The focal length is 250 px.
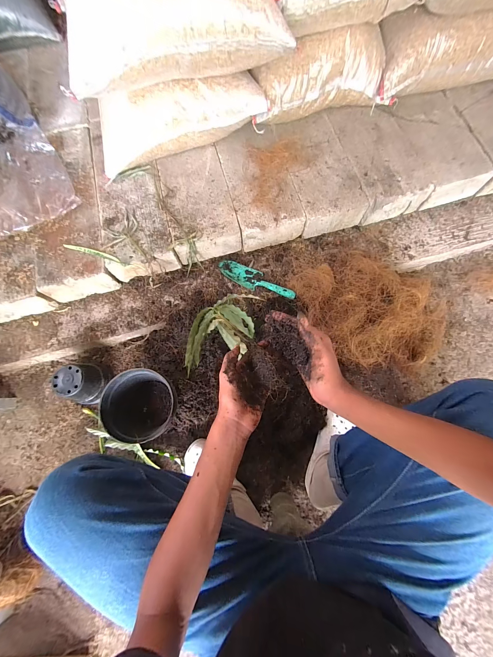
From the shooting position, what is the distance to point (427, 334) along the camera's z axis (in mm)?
707

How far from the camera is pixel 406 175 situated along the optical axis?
76.3 cm

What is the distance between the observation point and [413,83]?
0.774 metres

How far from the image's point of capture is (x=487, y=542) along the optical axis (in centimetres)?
32.5

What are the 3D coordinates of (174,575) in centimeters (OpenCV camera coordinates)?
(-8.7, 30.3, 30.0)

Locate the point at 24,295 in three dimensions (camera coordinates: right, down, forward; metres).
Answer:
(-0.642, -0.092, 0.726)

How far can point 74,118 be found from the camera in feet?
3.070

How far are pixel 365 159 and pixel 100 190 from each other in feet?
2.823

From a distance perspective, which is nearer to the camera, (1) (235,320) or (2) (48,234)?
(1) (235,320)

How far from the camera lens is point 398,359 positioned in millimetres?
694

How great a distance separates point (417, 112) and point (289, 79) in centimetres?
47.3

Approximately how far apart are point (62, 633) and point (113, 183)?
1.237m

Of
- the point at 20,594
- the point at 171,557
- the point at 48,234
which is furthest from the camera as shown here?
the point at 48,234

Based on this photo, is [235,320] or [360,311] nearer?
[235,320]

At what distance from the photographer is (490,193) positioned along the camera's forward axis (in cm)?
82.7

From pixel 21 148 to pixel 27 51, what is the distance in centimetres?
60.7

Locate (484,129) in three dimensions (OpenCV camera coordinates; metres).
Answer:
(0.766, -0.636, 0.793)

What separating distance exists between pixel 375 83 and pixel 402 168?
270 millimetres

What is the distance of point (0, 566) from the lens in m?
0.569

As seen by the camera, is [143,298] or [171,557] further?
[143,298]

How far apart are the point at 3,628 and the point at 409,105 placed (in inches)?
74.07

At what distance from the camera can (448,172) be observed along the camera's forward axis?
0.762 metres

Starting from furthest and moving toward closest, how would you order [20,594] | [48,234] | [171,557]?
[48,234] → [20,594] → [171,557]
